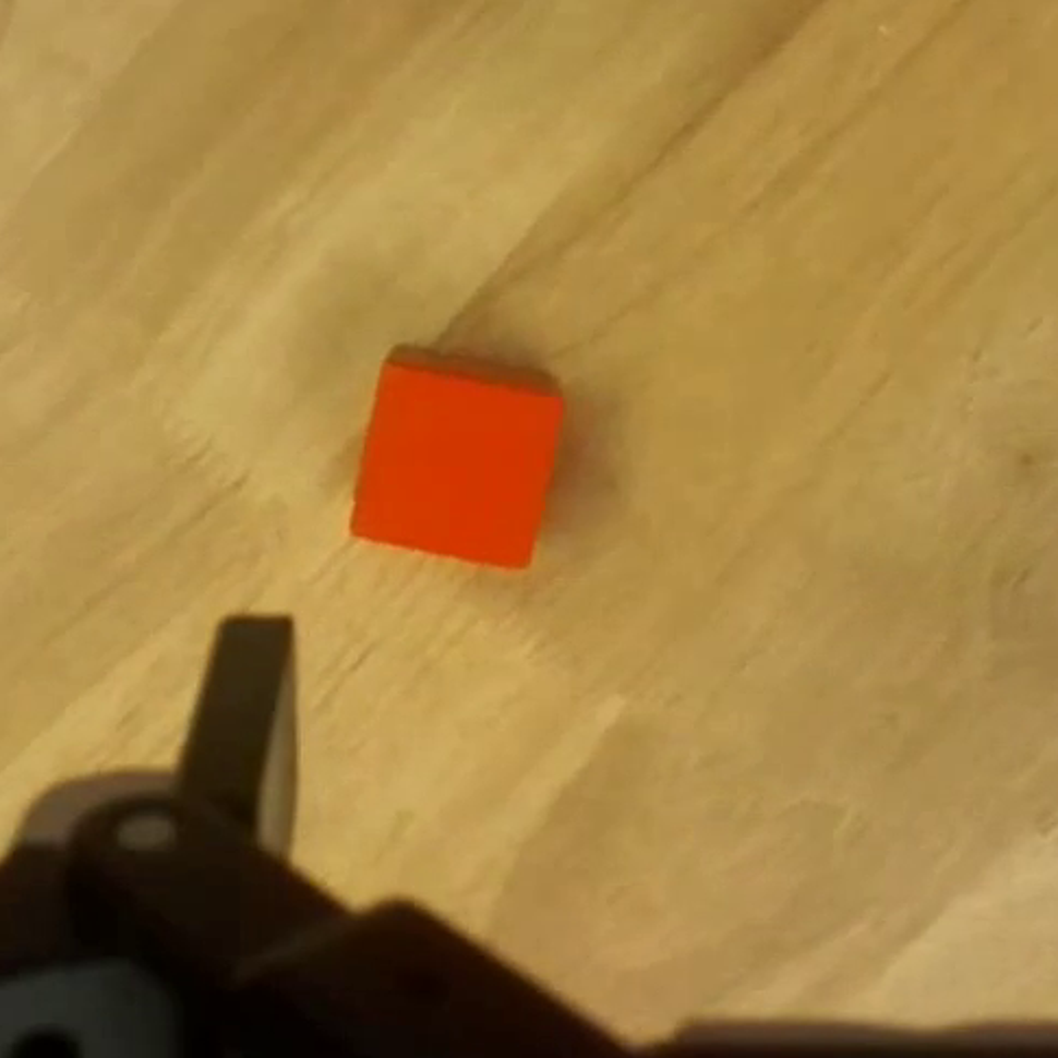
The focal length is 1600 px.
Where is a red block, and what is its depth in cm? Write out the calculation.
Pixel: (457, 461)
Edges: (438, 554), (480, 356)
Apparent size = √((480 − 438)² + (554 − 356)²) = 202 px
True size ≈ 3.6 cm
Depth = focal length × true size ÷ apparent size = 1600 × 3.6 ÷ 202 = 28.5 cm
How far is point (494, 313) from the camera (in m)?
0.304
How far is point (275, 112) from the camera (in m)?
0.298
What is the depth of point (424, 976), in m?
0.092
